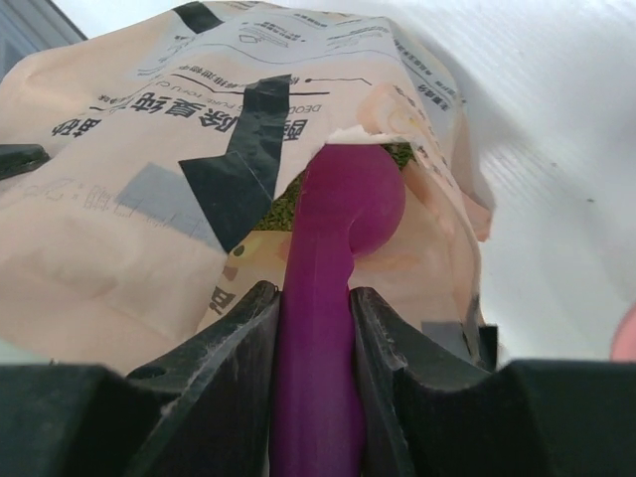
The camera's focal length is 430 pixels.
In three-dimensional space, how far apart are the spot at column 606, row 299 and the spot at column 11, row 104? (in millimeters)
Roughly 349 mm.

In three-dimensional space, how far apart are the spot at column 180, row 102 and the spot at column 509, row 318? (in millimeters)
Roughly 270 mm.

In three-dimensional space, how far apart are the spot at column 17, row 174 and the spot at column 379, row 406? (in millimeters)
Roughly 147 mm.

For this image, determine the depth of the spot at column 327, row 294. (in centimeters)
Roughly 12 cm.

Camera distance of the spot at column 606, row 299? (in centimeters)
Roughly 27 cm.

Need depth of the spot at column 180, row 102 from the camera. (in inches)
Roughly 6 in.

